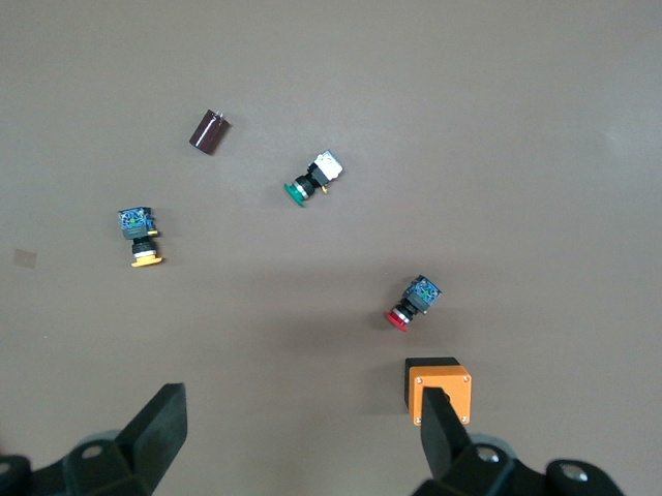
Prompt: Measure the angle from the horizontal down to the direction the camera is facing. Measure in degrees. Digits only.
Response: 83

